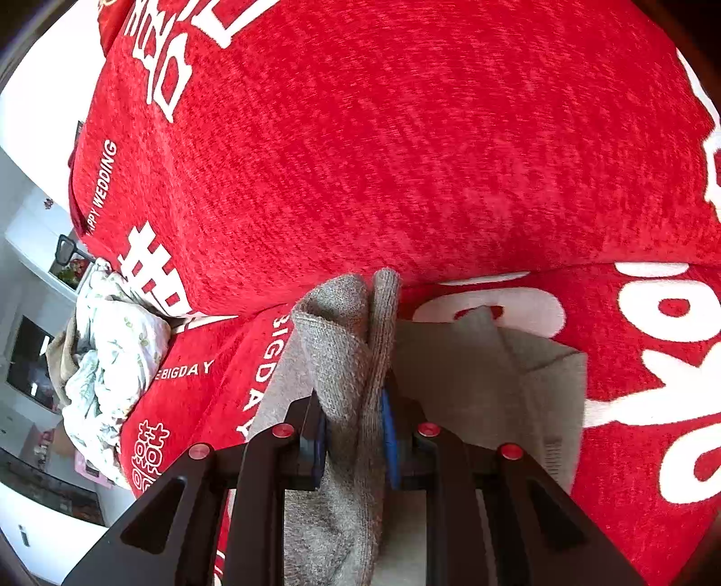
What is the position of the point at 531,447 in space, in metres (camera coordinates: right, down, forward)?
(0.112, 0.088, 0.131)

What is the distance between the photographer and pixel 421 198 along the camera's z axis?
162mm

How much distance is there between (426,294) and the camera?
0.27m

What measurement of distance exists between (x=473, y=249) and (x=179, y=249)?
0.41 metres

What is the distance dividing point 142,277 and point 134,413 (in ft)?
1.13

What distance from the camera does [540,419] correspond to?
138mm

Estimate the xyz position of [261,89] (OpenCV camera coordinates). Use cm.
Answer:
(-6.3, -14.9, 13.9)

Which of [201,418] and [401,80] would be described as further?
[201,418]

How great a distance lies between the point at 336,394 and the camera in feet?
0.31

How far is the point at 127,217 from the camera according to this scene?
38.2cm

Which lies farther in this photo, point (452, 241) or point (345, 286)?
point (452, 241)

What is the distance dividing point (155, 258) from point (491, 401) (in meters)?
0.55

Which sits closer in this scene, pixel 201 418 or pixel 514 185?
pixel 514 185

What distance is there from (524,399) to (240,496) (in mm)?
174

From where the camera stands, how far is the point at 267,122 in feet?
0.51

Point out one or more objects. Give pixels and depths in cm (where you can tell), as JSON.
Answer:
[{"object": "grey garment", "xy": [347, 343], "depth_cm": 10.3}, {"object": "crumpled white floral cloth", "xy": [113, 352]}]

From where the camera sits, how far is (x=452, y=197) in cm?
15.4

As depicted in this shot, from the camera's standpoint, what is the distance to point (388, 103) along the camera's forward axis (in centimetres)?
12.5
